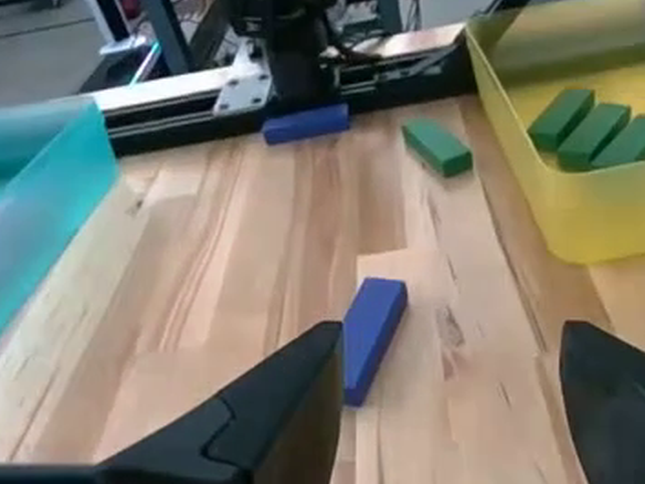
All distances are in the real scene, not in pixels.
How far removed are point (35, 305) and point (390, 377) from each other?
0.843 ft

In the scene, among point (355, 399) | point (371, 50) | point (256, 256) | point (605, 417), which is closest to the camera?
point (605, 417)

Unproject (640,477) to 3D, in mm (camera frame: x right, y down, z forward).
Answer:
(42, 31, 73)

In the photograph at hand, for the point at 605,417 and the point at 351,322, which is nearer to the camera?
the point at 605,417

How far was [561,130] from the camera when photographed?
40.6cm

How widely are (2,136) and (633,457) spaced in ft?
1.952

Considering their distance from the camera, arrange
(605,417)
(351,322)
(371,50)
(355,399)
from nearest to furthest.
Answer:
(605,417) → (355,399) → (351,322) → (371,50)

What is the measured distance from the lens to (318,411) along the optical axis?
0.085 metres

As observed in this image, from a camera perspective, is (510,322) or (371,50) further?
(371,50)

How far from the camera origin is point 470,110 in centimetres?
49.1

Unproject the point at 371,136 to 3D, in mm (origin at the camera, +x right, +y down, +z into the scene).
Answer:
(43, -89, 497)

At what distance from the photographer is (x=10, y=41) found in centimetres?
441.1

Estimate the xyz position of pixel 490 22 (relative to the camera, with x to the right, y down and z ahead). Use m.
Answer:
(0.140, -0.183, 0.479)

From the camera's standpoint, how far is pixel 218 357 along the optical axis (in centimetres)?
33.7

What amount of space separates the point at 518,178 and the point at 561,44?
0.174 m

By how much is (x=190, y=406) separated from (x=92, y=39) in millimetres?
4213

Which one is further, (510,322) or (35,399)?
(35,399)

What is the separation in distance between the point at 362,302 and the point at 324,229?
0.327 feet

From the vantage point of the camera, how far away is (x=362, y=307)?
12.43 inches

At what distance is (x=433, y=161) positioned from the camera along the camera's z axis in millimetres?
432

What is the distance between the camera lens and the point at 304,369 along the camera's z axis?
0.084m

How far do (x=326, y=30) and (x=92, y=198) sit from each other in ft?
0.787

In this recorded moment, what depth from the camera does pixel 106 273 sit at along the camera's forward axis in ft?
1.416
